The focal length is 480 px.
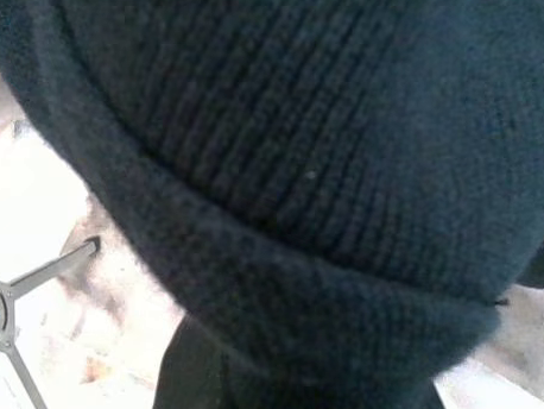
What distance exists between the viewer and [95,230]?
757mm

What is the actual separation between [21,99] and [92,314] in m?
0.682

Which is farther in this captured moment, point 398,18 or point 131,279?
point 131,279

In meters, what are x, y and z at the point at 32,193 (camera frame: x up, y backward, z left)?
(0.020, -0.802, 0.418)

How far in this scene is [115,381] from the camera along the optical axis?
0.641 metres

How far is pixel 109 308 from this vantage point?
2.270 ft

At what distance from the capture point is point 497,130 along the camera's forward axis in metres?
0.062

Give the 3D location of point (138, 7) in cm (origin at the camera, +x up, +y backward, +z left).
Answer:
(2.3, -5.4, 1.5)

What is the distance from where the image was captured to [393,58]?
2.22 inches

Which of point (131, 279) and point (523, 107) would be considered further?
point (131, 279)

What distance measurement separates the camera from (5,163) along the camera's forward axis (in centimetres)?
83.7

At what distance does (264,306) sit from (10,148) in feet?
3.076

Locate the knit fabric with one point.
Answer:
(310,144)

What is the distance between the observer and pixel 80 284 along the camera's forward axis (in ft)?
2.336

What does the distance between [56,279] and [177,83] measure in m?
0.750

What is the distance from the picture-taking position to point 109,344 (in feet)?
2.185

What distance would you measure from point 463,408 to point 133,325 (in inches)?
18.12
